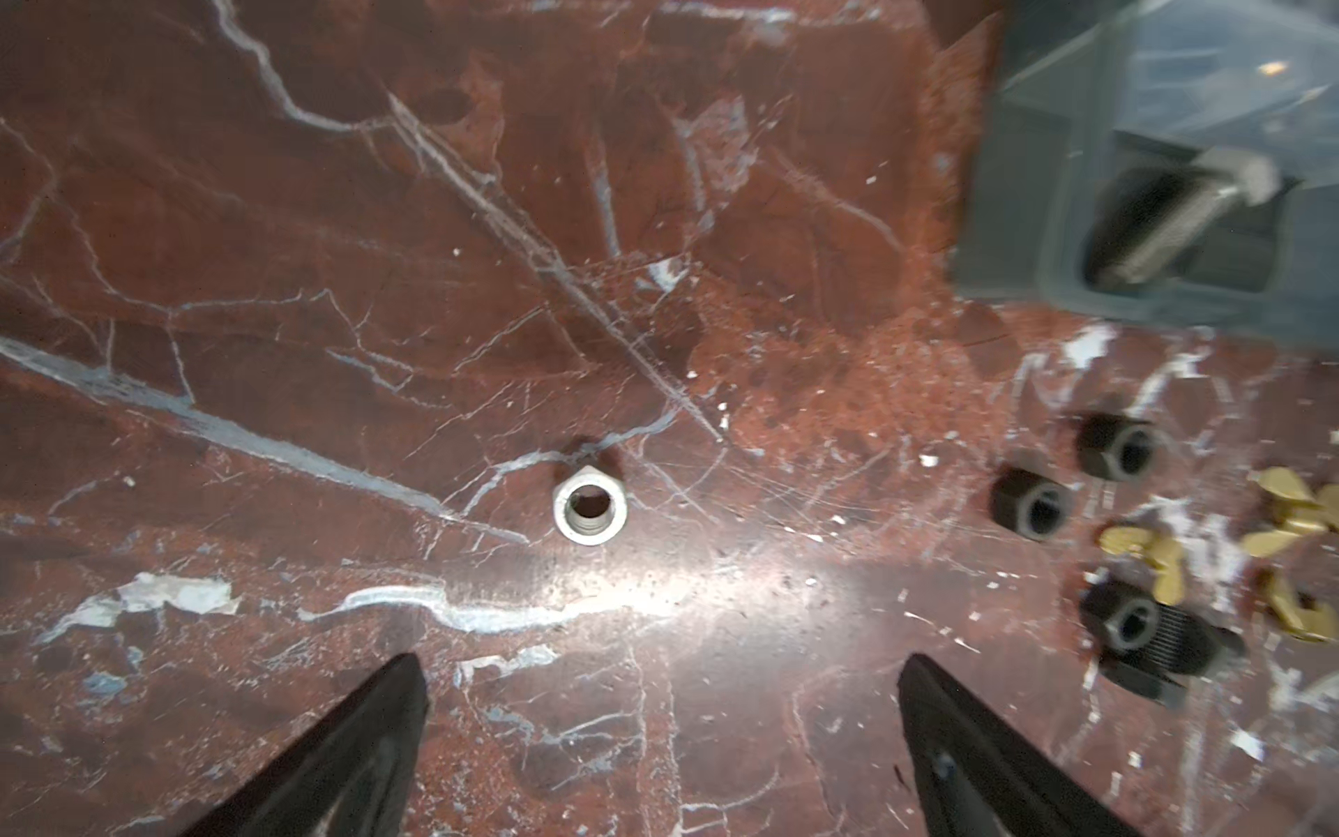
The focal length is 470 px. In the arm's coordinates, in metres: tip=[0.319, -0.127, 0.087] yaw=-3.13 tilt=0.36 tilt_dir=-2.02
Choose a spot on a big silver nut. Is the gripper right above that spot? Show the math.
Big silver nut: pixel (588, 495)
Where the gripper would land: (626, 532)
Gap right in the picture ~ -0.013 m
Gap up in the picture ~ 0.014 m
Picture right, in the arm's axes = (cos(yaw), sin(yaw)) = (cos(-3.13), sin(-3.13)) = (-1.000, -0.012)
Picture up, in the arm's axes = (-sin(yaw), cos(yaw)) = (0.012, -1.000)
Move = gap right * picture right + gap up * picture up = -0.013 * (-1.000, -0.012) + 0.014 * (0.012, -1.000) = (0.013, -0.014) m
Goal = tip + move = (0.319, -0.127) + (0.013, -0.014) = (0.332, -0.141) m
Distance to move = sqrt(0.013**2 + (-0.014)**2) = 0.019 m
Lined up (within 0.02 m)? 0.019 < 0.02, so yes
